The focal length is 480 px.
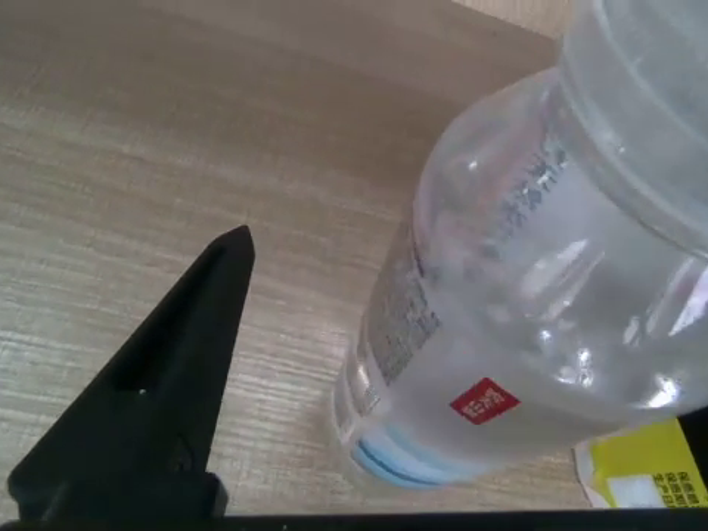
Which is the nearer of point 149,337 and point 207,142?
point 149,337

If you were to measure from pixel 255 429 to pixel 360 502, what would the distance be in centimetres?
5.0

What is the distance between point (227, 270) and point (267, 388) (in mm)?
108

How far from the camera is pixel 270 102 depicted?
0.263m

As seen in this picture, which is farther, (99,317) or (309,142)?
(309,142)

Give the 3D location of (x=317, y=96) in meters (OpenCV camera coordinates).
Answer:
(-0.020, -0.096, 0.274)

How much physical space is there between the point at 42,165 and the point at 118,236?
0.045 metres

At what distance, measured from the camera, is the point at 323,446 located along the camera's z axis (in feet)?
0.645

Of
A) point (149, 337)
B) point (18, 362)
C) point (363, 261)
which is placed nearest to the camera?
point (149, 337)

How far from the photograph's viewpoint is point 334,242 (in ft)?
0.781

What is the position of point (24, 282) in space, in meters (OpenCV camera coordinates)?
(-0.126, 0.006, 0.193)

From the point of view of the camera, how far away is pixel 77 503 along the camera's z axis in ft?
0.207

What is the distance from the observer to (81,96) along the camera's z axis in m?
0.234

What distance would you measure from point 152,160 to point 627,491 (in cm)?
25.8

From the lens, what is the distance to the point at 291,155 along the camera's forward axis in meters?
0.253

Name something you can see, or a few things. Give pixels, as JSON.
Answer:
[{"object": "clear bottle", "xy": [614, 192]}]

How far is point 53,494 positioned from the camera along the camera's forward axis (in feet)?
0.212

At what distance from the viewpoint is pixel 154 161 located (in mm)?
230
